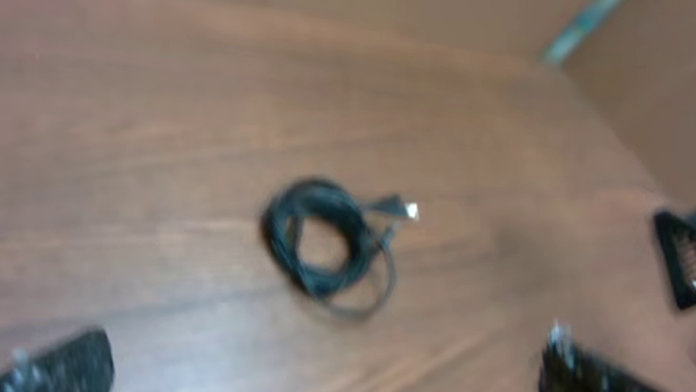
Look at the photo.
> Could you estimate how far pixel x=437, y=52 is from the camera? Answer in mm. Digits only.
816
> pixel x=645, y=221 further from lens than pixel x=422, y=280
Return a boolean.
true
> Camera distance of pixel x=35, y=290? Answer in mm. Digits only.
307
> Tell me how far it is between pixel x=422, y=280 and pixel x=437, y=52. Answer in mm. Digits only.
497
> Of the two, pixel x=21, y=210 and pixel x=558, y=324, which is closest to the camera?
pixel x=21, y=210
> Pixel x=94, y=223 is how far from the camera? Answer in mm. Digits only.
355
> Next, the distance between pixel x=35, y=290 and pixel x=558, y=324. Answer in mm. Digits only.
534
